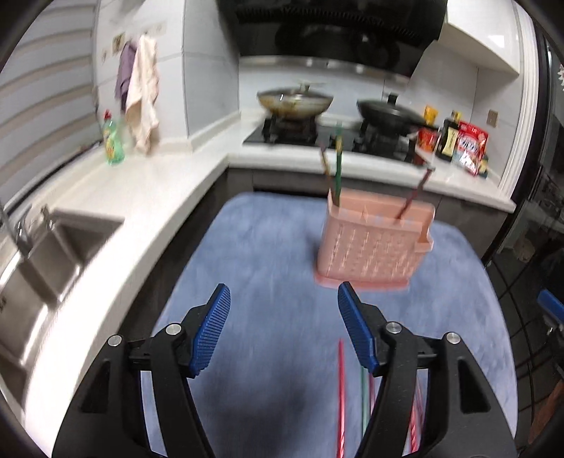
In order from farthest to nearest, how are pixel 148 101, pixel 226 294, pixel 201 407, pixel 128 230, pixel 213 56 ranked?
1. pixel 213 56
2. pixel 148 101
3. pixel 128 230
4. pixel 201 407
5. pixel 226 294

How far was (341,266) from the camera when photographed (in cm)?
33.1

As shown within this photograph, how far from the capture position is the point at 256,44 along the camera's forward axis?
758mm

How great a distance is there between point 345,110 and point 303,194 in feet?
2.198

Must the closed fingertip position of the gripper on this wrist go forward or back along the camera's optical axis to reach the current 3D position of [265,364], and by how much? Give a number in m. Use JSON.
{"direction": "forward", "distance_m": 0.119}

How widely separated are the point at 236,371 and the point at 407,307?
29.8 centimetres

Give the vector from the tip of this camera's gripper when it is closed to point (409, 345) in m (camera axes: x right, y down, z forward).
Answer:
(0.046, 0.008, -0.070)

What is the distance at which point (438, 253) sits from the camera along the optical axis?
42.5 cm

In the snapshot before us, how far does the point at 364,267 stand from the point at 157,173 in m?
0.602

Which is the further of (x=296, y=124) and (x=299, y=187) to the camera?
(x=296, y=124)

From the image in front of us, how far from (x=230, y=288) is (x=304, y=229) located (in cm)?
20.8

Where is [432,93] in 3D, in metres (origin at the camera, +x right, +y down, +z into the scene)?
(0.867, -0.782, 0.842)

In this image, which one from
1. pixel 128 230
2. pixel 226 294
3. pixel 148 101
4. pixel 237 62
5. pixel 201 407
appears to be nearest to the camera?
pixel 226 294

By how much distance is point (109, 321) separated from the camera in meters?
0.220

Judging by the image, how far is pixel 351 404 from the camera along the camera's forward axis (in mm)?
202

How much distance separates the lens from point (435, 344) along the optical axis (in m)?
0.063

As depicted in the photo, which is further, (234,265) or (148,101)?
(148,101)

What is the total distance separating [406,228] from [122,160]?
37.81 inches

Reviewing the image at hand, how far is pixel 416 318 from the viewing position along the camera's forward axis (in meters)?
0.301

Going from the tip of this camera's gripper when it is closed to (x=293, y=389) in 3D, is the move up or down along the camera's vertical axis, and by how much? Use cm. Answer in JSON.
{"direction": "down", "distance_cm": 17.1}

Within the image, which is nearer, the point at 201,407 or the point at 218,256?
the point at 201,407

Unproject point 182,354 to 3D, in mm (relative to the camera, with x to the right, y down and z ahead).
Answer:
(-36, 46, 63)

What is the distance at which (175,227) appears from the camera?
16.17 inches

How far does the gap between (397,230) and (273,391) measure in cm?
27.2

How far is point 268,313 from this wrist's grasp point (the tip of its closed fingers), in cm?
20.4

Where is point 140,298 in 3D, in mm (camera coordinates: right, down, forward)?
(-259, 128, 319)

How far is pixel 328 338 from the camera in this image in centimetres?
28.2
